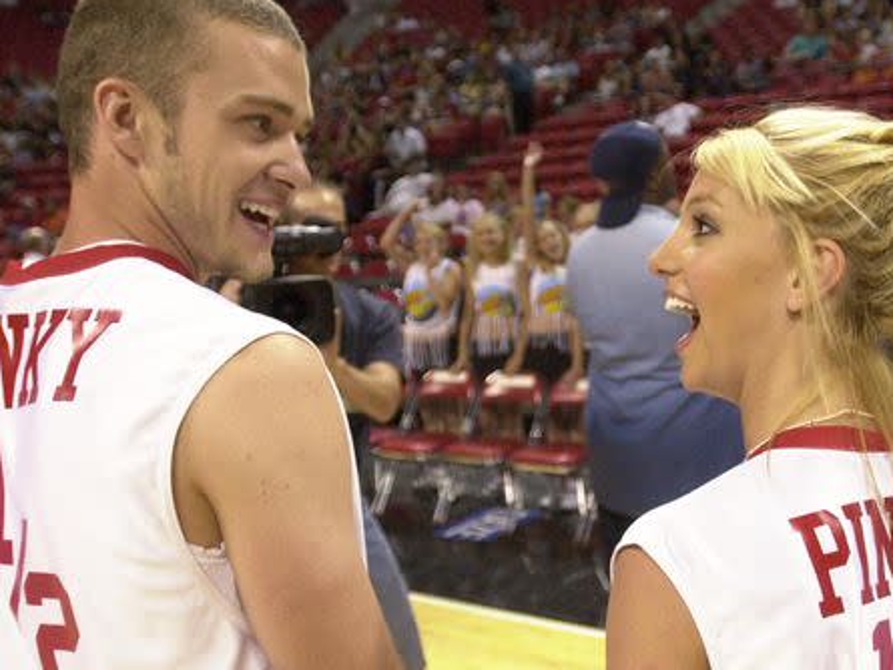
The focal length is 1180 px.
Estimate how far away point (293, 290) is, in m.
1.973
